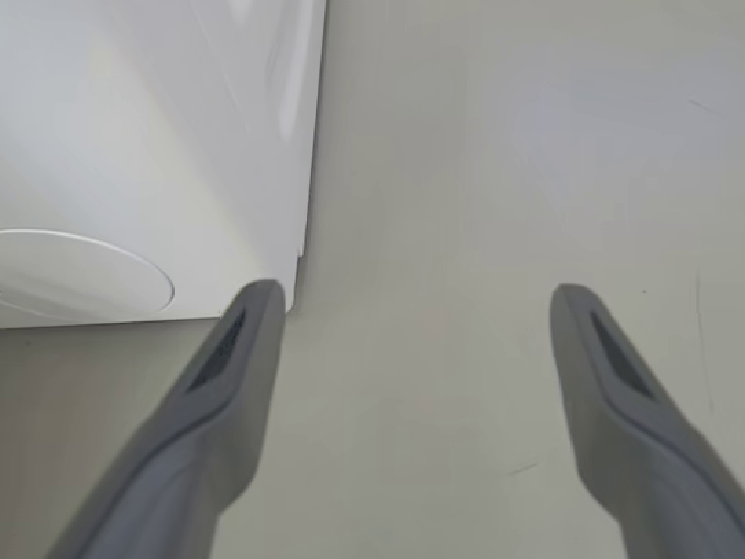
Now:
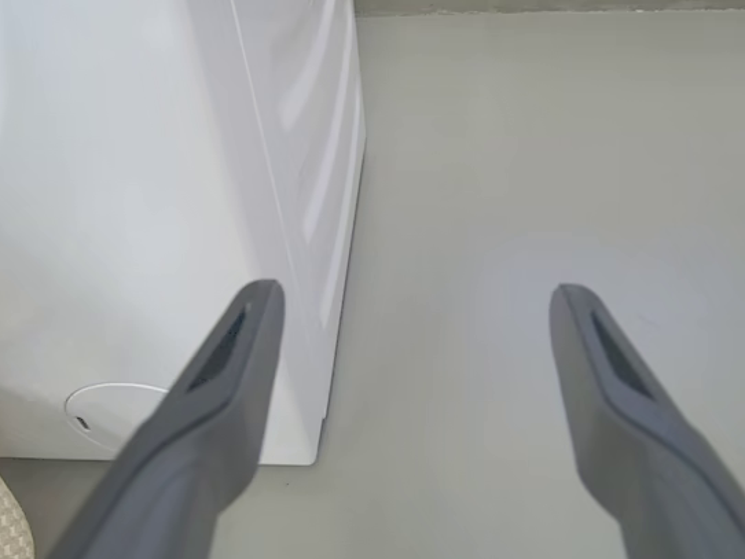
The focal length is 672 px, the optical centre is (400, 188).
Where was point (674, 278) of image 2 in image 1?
[732, 50]
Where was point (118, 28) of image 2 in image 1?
out of view
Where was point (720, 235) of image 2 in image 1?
out of view
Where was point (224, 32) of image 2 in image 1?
out of view
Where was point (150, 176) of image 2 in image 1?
out of view
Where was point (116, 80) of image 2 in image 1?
out of view
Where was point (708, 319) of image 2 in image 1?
out of view
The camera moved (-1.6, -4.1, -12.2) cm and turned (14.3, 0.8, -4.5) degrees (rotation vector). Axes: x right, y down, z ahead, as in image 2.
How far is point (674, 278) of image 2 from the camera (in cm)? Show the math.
Match in image 1: (732, 50)
Lens distortion: small
Without the rotation = (732, 50) rotated by (-14.3, -0.8, 4.5) degrees = (719, 245)
Disparity in x = 719 - 674 = 45 px
Pixels from centre = 719 - 400 = 319 px
Depth = (focal length * move right - pixels from centre * move ahead) / disparity = (672 * (-1.6) - 319 * (-12.2)) / 45 = (-1075.2 - (-3891.8)) / 45 = 2816.6 / 45 = 62.6 cm
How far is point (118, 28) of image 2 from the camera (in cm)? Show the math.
Match in image 1: out of view, so can't triangulate
Depth ~ 24.9 cm
